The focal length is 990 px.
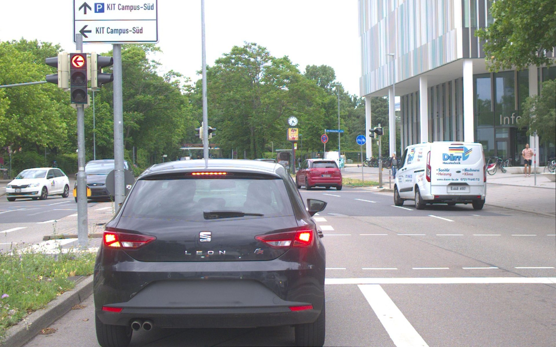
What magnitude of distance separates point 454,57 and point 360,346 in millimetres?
67777

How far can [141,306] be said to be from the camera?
679 cm

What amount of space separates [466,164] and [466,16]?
4415 cm

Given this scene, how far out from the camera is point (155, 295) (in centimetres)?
685

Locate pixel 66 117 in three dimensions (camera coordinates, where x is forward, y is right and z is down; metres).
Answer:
(79.54, -16.84, -4.19)

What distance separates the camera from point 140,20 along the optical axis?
2014 centimetres

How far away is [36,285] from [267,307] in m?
3.69

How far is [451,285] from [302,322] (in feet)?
15.6

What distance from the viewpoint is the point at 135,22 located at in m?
20.2

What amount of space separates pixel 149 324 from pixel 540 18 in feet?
67.1

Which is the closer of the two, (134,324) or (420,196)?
(134,324)

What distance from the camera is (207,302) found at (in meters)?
6.78

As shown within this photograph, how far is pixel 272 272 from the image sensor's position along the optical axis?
6.80 metres

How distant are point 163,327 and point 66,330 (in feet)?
6.14

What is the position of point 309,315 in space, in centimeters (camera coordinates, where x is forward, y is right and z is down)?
(695, 23, 101)

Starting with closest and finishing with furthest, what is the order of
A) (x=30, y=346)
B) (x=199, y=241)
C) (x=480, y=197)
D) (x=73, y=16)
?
(x=199, y=241) → (x=30, y=346) → (x=73, y=16) → (x=480, y=197)

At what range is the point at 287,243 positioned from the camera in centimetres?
690

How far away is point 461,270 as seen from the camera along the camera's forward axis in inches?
507

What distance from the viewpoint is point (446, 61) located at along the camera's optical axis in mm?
76010

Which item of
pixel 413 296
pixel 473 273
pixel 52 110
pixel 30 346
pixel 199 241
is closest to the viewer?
pixel 199 241

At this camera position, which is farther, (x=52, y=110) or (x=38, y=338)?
(x=52, y=110)

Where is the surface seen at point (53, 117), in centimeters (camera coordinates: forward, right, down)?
(7864, -1768, -417)

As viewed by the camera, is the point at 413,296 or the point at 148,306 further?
the point at 413,296
